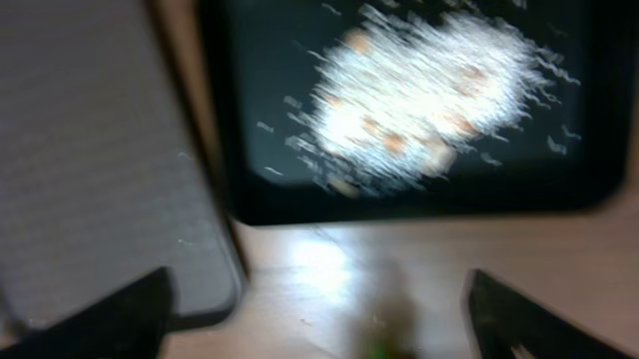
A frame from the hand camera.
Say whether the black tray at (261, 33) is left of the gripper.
Yep.
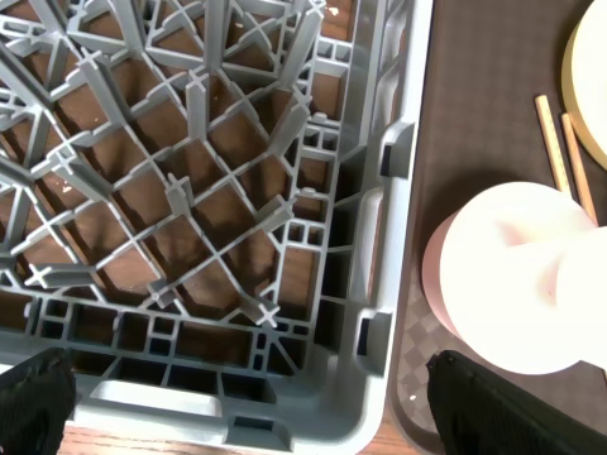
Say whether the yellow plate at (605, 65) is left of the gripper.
Nope.
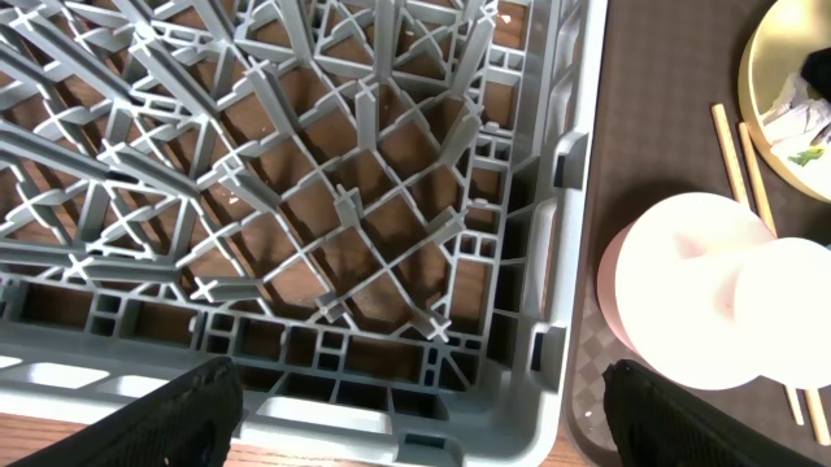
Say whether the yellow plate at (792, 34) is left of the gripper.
Nope.
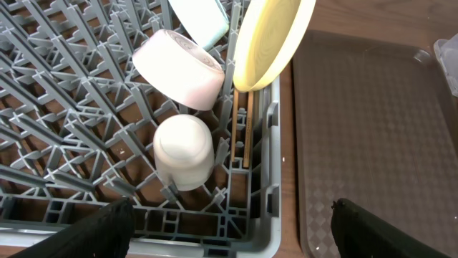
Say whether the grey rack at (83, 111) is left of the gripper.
Yep.
